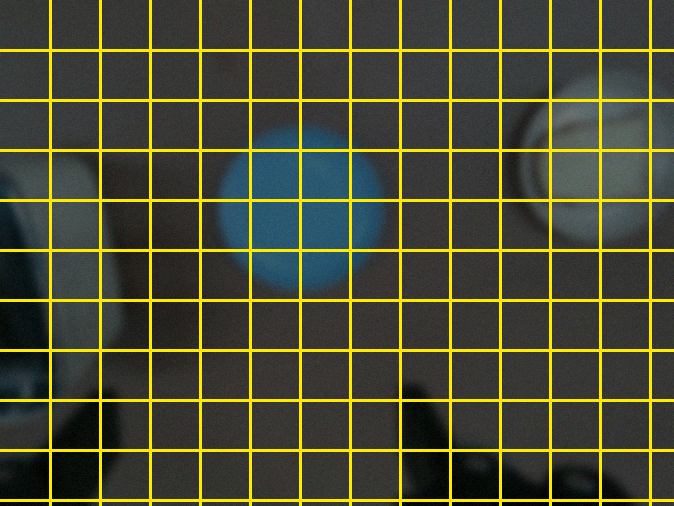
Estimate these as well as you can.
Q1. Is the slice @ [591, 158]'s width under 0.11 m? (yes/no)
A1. no

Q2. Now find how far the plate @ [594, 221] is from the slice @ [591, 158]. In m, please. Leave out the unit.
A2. 0.081

